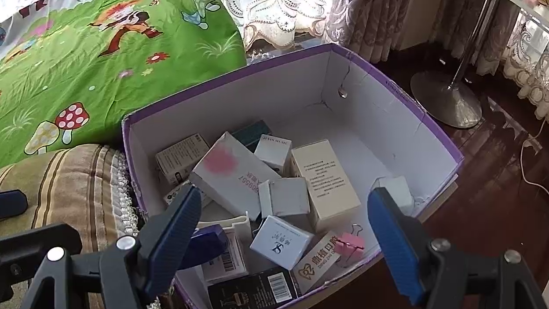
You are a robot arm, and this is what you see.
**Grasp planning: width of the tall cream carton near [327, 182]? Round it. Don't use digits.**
Two inches

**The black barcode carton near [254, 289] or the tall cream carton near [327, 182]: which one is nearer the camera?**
The black barcode carton

